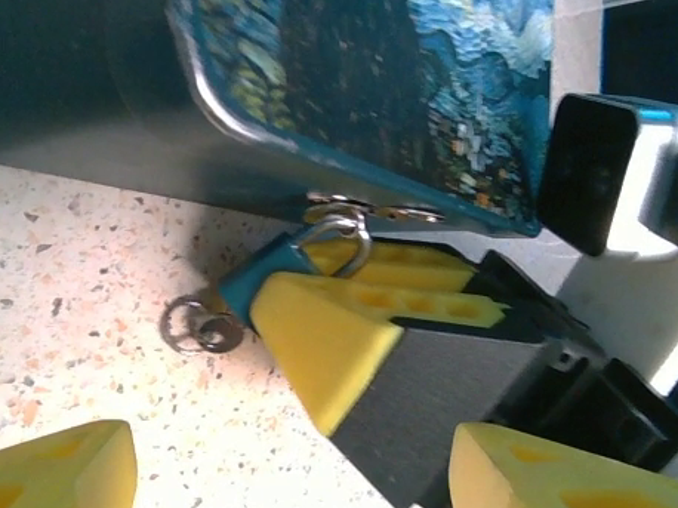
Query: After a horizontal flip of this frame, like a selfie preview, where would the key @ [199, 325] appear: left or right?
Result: right
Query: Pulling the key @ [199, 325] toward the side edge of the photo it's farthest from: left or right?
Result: right
